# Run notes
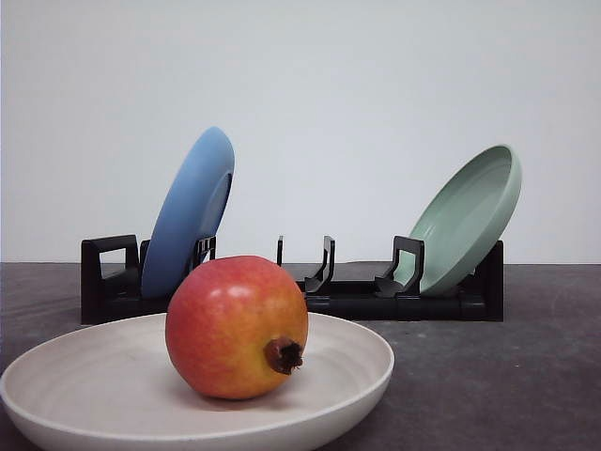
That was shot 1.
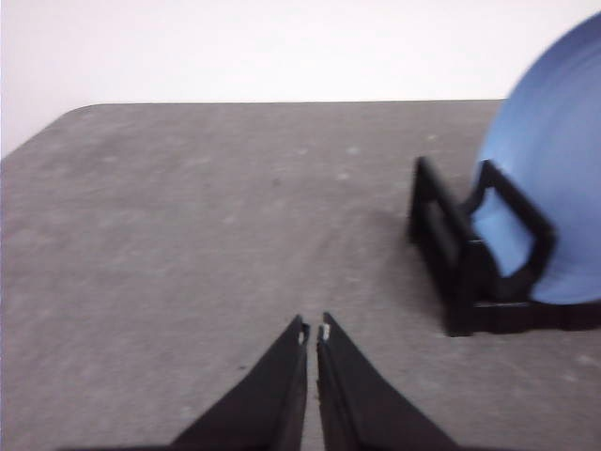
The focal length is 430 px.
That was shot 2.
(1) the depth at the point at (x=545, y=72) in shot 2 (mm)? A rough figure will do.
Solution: Depth: 351 millimetres.
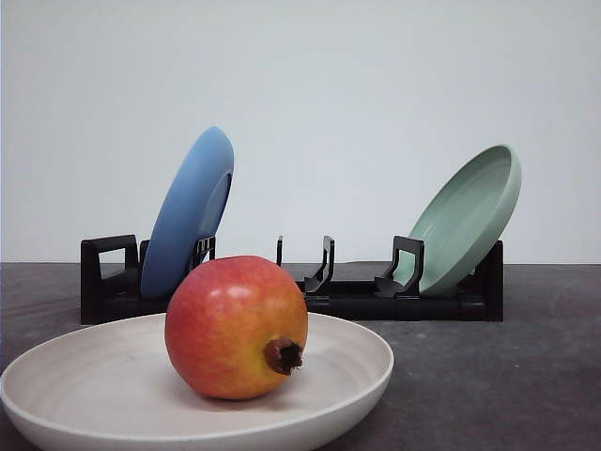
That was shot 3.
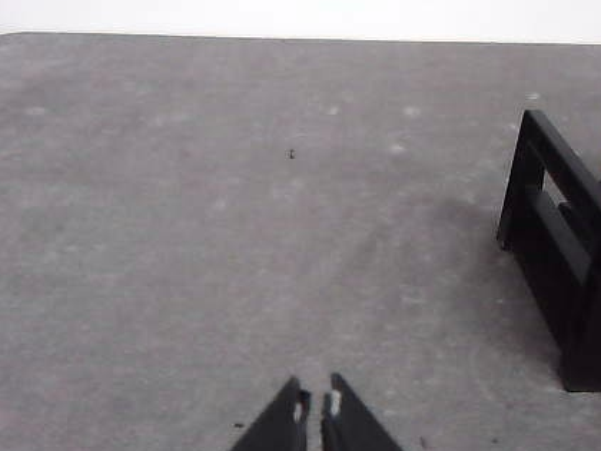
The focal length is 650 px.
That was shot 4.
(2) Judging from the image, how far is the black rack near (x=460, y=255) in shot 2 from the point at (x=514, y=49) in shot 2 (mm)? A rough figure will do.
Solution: Close to 538 millimetres.
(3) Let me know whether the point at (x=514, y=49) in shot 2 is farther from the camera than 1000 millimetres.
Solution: no
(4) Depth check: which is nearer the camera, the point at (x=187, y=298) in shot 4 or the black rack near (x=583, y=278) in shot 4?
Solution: The closer one is the black rack near (x=583, y=278) in shot 4.
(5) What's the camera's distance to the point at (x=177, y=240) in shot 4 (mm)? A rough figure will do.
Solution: That's 375 millimetres.
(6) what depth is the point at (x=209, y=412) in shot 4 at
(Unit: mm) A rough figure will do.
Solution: Approximately 267 millimetres.
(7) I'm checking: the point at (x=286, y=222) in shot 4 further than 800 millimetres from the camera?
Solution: no
